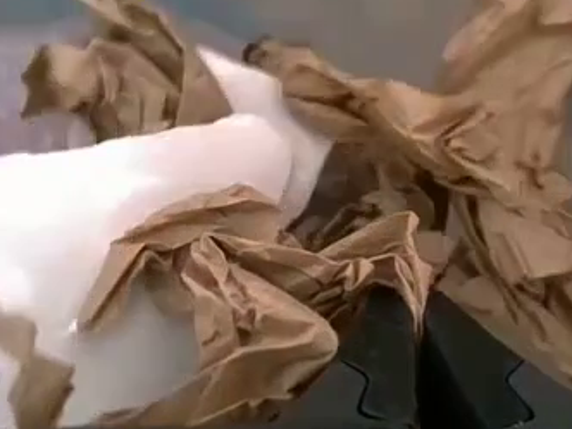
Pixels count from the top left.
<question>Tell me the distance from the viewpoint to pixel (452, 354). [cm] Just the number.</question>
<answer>7.4</answer>
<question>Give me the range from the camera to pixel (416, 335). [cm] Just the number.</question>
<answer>8.3</answer>
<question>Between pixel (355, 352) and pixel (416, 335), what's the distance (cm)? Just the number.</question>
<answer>1.2</answer>
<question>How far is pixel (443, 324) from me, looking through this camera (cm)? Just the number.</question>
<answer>8.4</answer>
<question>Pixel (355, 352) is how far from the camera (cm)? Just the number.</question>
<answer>7.6</answer>
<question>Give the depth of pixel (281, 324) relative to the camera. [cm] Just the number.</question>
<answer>10.2</answer>
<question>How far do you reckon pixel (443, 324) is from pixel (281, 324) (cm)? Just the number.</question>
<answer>3.1</answer>
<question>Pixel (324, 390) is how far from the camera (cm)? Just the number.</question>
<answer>6.6</answer>
